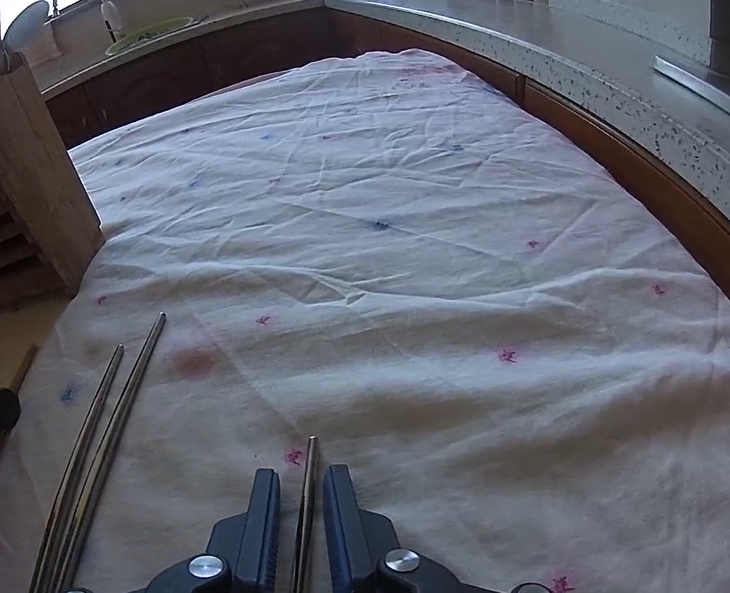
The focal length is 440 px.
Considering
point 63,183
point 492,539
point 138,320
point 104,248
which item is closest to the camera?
point 492,539

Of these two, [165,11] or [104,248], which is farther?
[165,11]

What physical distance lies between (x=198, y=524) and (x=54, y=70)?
1893mm

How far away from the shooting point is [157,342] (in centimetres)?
17.0

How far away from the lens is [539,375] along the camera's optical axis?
140 mm

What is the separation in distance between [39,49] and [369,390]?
1915 mm

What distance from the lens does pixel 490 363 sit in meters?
0.15

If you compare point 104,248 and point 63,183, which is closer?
point 63,183

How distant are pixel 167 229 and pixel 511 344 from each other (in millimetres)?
197

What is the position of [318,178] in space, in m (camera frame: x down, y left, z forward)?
(-0.071, 0.026, 0.253)

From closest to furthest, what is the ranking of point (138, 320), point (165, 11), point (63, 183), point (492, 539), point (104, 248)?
point (492, 539) < point (138, 320) < point (63, 183) < point (104, 248) < point (165, 11)

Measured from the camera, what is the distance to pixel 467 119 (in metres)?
0.30

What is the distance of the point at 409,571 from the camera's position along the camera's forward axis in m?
0.07

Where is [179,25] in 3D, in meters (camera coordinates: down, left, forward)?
(-0.913, 0.539, 1.119)

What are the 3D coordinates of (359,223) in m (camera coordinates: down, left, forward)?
(-0.036, 0.002, 0.215)

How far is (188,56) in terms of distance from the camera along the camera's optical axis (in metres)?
1.00

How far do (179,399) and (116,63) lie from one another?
1217 millimetres

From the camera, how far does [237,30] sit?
99.4cm

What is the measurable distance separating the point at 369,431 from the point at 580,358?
0.266 feet

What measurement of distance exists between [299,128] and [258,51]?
0.94m

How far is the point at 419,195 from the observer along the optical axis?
229 mm

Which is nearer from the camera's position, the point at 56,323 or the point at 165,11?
the point at 56,323

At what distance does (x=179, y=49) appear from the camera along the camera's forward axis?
0.98 metres
